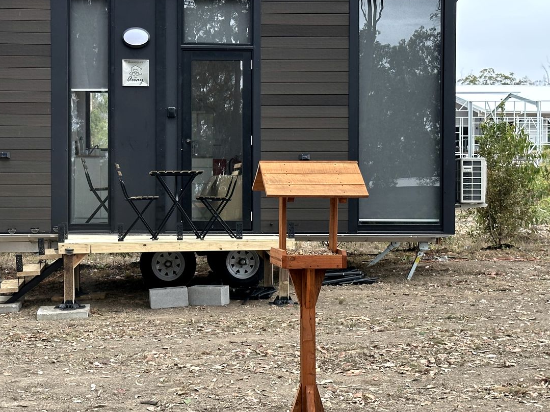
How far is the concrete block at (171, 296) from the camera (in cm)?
653.5
